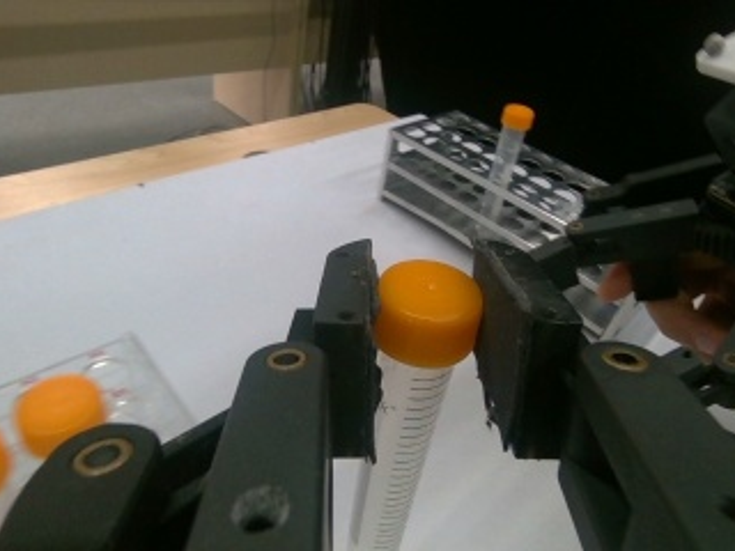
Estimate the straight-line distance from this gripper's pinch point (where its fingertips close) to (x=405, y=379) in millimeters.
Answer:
21

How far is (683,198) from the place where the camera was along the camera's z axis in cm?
21.5

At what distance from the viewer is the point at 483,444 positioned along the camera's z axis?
28.9 centimetres

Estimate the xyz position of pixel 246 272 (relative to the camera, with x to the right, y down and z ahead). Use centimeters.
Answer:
(-9.0, -0.3, 37.4)

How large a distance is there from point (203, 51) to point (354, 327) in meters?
1.707

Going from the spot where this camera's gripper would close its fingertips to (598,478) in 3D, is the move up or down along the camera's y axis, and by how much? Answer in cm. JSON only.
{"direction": "down", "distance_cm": 2.8}

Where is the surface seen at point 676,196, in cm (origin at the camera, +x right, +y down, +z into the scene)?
(13.5, -3.5, 21.6)

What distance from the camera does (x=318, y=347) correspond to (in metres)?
0.075

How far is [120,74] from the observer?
56.53 inches

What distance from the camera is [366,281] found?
0.094 metres

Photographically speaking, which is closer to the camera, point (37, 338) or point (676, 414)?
point (676, 414)

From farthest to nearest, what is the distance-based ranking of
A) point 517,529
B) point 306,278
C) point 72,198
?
1. point 72,198
2. point 306,278
3. point 517,529

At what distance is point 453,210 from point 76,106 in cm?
209.1

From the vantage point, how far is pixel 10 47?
4.037 feet

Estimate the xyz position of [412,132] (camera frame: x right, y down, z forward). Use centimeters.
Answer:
(4.1, -13.0, 45.0)

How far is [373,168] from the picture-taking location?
0.533 meters

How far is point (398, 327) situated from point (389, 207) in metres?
0.385

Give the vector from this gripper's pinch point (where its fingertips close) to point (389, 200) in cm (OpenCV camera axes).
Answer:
(1.0, -7.4, 37.1)

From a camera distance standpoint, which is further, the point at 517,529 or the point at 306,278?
the point at 306,278

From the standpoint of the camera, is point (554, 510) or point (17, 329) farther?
point (17, 329)

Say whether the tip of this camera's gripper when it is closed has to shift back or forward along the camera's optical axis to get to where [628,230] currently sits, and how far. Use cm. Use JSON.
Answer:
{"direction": "forward", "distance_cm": 8.8}

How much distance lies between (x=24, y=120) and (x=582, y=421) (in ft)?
7.488

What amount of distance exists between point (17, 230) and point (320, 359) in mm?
389

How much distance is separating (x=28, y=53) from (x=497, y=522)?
60.45 inches

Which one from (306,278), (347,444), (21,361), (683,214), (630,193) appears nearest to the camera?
(347,444)

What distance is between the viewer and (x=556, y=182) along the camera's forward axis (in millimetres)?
406

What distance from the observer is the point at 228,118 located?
7.058ft
